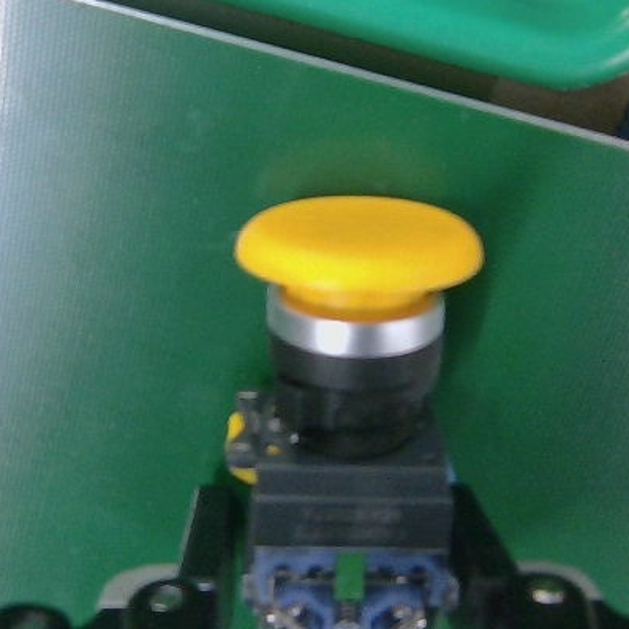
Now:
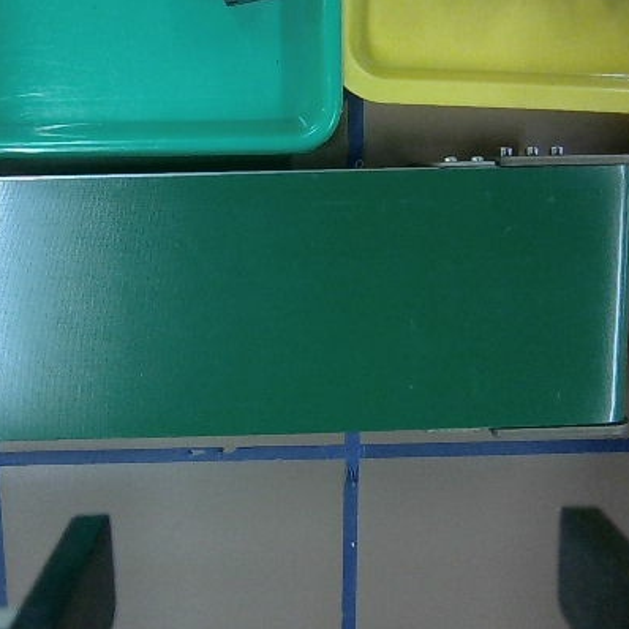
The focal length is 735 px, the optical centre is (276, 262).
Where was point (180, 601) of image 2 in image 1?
out of view
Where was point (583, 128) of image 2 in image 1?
out of view
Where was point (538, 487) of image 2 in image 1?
out of view
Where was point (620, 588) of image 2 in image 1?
on the gripper
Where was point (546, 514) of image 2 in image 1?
out of view
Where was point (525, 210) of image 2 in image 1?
out of view
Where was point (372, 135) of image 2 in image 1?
out of view
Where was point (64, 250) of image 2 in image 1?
out of view
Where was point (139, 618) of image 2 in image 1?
out of view
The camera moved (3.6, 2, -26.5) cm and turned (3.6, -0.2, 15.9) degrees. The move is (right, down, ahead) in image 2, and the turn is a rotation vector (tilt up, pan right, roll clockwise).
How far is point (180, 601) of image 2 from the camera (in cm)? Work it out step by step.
Same point in image 1: out of view, so can't triangulate
Depth by eye: about 51.2 cm
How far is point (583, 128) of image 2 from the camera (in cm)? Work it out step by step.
Same point in image 1: out of view, so can't triangulate
Depth by eye: about 46.9 cm
